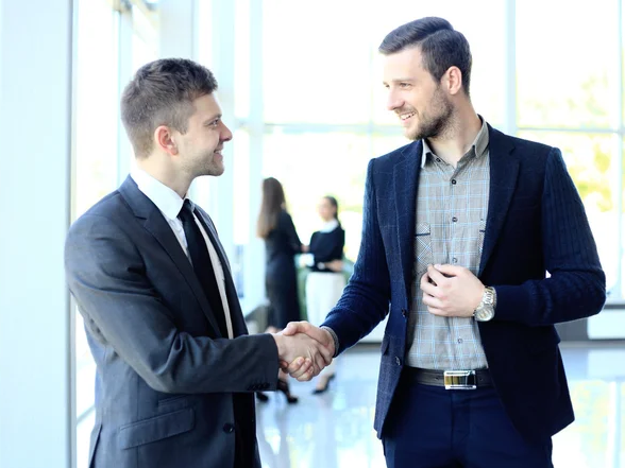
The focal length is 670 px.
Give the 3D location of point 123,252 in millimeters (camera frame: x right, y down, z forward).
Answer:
(-425, 41, 1511)

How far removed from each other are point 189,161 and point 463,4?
27.3ft

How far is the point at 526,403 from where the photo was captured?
1715 millimetres

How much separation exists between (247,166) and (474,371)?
7183 millimetres

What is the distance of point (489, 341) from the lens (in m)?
1.73

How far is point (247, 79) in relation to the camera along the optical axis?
28.8ft

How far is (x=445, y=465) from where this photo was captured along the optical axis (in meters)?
1.78

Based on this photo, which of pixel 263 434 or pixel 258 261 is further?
pixel 258 261

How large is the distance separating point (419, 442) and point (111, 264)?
927 millimetres

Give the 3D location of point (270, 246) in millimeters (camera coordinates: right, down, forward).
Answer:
(-368, 112, 5878)

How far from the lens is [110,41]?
4849 millimetres

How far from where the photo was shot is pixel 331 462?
4.05 meters

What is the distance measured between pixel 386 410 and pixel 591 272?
65 centimetres

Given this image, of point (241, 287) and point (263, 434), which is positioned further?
point (241, 287)

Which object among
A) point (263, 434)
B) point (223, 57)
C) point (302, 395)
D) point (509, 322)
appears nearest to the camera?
point (509, 322)

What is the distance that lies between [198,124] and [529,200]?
0.90 metres

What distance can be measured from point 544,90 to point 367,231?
8212 mm

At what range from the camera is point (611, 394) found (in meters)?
5.98

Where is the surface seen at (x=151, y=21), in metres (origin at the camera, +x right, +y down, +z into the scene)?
(-1.13, -1.49, 4.71)

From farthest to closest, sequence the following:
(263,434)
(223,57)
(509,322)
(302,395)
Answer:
1. (223,57)
2. (302,395)
3. (263,434)
4. (509,322)

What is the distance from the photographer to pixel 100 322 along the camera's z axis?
1514 mm

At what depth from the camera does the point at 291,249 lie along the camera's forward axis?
584cm

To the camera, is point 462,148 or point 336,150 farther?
point 336,150
